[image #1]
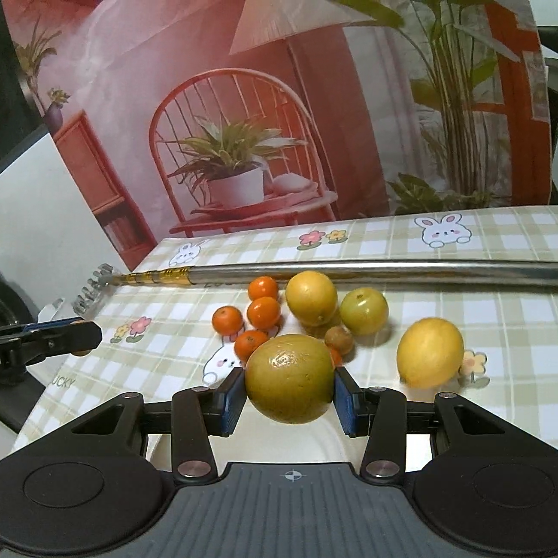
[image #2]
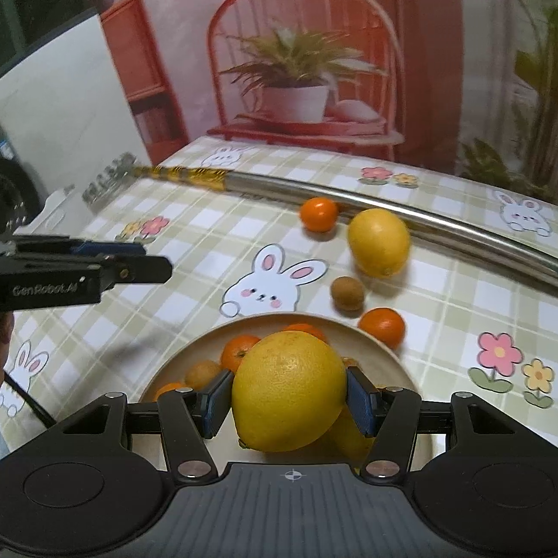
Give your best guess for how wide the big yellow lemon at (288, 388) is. Roughly 0.046m
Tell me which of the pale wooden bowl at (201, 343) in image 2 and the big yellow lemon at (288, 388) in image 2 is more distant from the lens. The pale wooden bowl
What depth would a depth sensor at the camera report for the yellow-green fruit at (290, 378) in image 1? Roughly 0.122m
